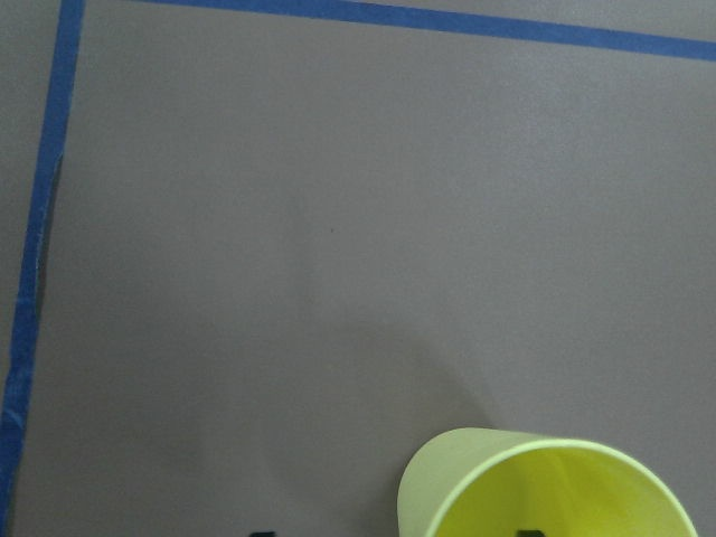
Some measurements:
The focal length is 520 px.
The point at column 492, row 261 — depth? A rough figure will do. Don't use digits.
Twenty-two centimetres.

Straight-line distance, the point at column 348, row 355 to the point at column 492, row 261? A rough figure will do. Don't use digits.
Seven centimetres.

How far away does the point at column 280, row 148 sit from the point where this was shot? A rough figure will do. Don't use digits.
Twenty-two centimetres.

